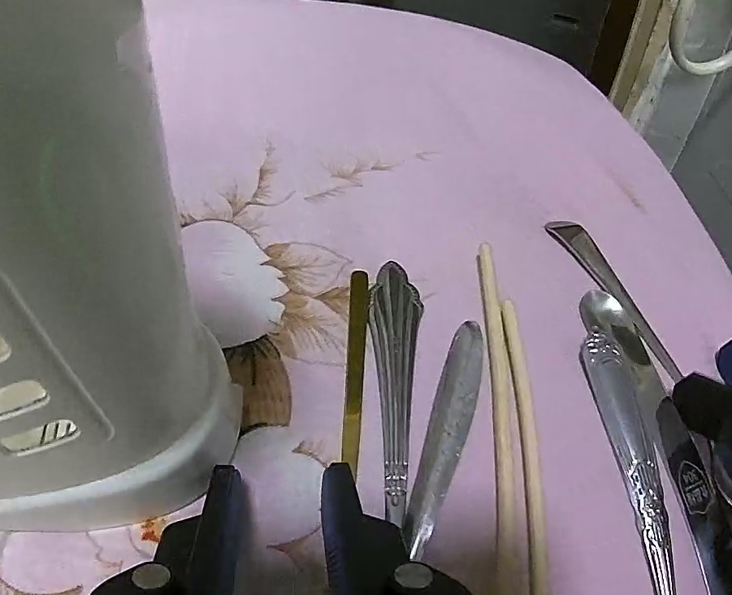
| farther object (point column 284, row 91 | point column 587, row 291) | point column 284, row 91 |
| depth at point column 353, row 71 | 261 mm |
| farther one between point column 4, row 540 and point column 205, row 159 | point column 205, row 159 |
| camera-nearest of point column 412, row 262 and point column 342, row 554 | point column 342, row 554 |
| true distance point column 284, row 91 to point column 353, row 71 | 48 mm |
